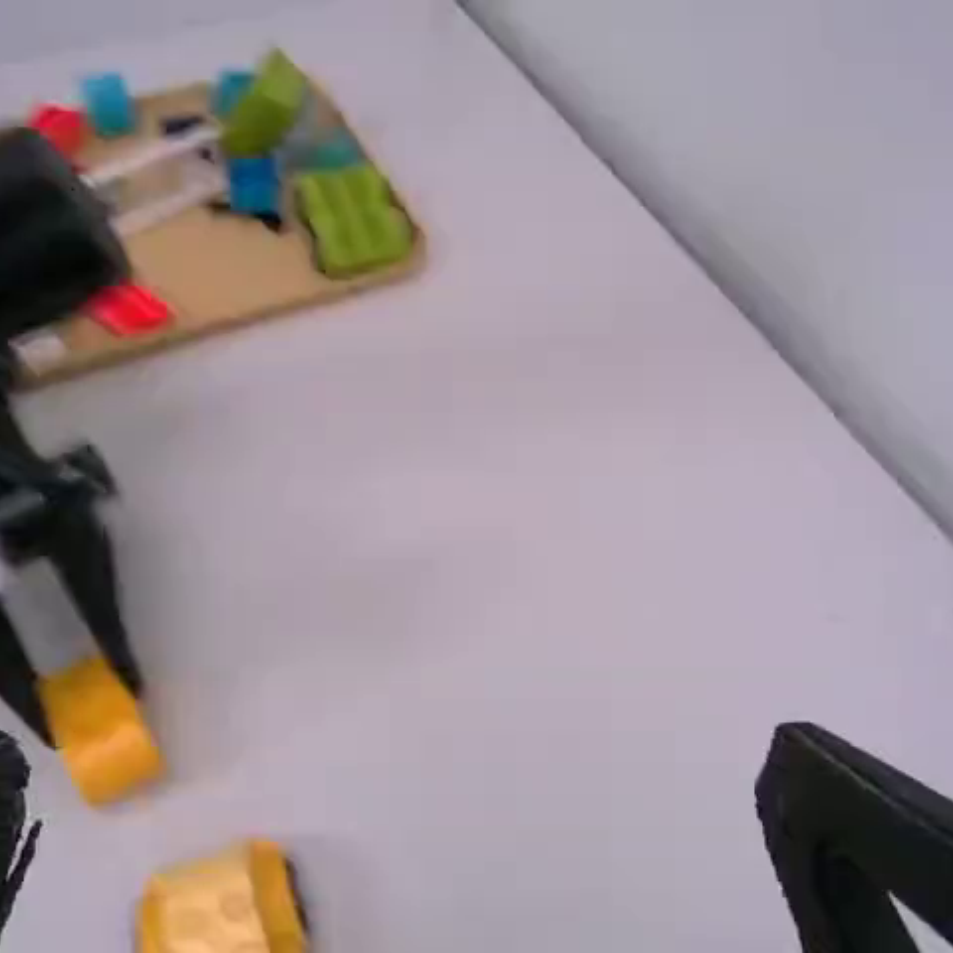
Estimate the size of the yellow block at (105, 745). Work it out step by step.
Physical size ≈ 5.6 cm
Endpoints: (69, 668), (128, 791)
Size in pixels = √((128 − 69)² + (791 − 668)²) = 136 px
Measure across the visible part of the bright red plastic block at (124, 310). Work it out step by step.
Physical size ≈ 4.4 cm
Endpoints: (93, 318), (162, 301)
Size in pixels = √((162 − 93)² + (318 − 301)²) = 71 px
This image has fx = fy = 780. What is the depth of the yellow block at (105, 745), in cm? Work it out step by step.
Distance from the camera = focal length × physical size / size in pixels = 780 × 5.6 / 136 = 32.1 cm
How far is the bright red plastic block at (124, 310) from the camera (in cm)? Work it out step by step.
Distance from the camera = focal length × physical size / size in pixels = 780 × 4.4 / 71 = 48.3 cm
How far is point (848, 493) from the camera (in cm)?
42.0
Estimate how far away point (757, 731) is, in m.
0.35
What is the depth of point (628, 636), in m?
0.37
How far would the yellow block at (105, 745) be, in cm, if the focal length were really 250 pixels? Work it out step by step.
Distance from the camera = focal length × physical size / size in pixels = 250 × 5.6 / 136 = 10.3 cm
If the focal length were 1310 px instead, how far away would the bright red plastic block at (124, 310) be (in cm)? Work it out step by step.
Distance from the camera = focal length × physical size / size in pixels = 1310 × 4.4 / 71 = 81.2 cm
